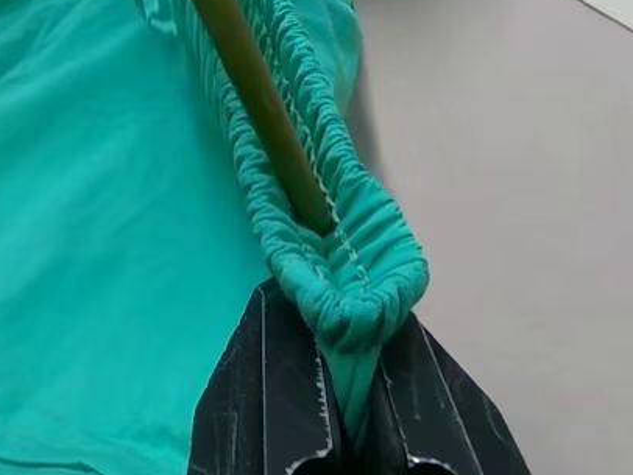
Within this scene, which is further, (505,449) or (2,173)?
(2,173)

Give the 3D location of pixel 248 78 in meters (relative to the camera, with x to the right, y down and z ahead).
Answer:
(-0.009, -0.021, 0.080)

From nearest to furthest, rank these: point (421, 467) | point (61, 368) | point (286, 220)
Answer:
point (421, 467)
point (286, 220)
point (61, 368)

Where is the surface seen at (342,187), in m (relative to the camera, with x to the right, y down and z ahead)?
(0.004, -0.007, 0.084)

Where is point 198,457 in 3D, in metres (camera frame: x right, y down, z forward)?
(-0.011, 0.021, 0.058)

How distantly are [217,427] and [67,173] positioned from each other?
0.563ft

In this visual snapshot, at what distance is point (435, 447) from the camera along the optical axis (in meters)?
0.060

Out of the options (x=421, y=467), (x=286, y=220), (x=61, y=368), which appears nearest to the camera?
(x=421, y=467)

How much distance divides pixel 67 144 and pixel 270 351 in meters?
0.178

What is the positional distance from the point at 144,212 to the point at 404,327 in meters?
0.142

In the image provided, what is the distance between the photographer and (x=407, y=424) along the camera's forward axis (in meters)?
0.062

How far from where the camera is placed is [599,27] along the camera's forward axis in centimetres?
30.0

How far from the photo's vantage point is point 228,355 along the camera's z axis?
0.069 m

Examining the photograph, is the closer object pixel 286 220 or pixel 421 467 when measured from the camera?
pixel 421 467

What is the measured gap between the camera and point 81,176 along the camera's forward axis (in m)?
0.207

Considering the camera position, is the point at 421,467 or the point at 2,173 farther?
the point at 2,173

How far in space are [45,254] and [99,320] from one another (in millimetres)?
31

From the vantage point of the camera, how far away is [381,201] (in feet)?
0.267

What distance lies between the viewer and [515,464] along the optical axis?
61 millimetres

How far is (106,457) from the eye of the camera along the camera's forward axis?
0.492 feet

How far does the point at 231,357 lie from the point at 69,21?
230 millimetres

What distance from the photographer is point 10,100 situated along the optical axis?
8.86 inches
